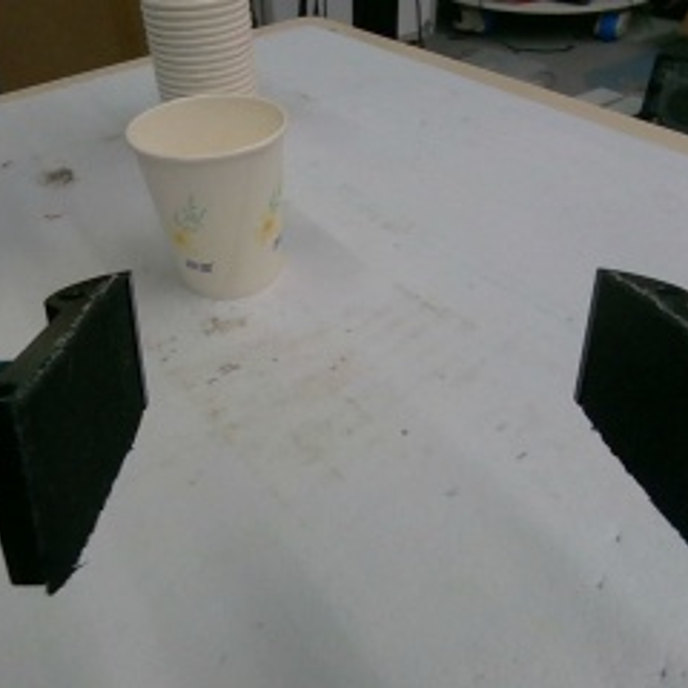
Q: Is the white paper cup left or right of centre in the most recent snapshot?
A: left
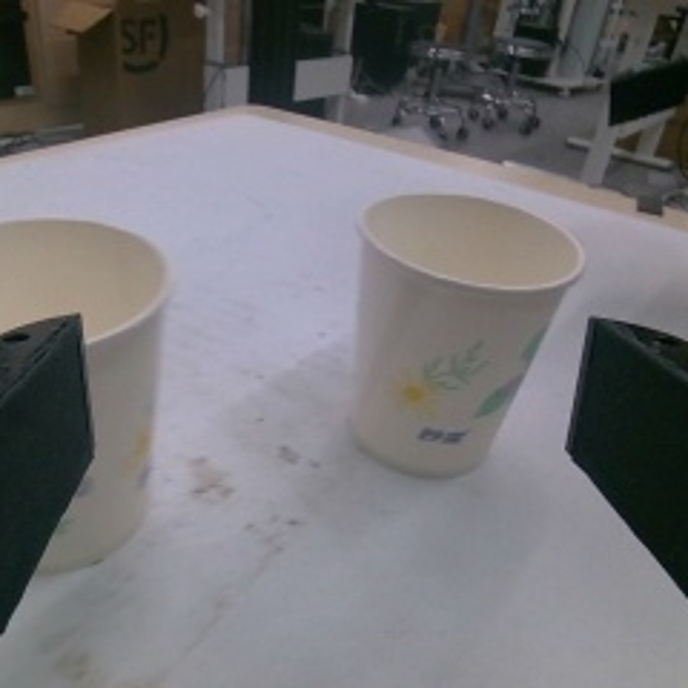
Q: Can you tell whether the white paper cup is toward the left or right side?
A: right
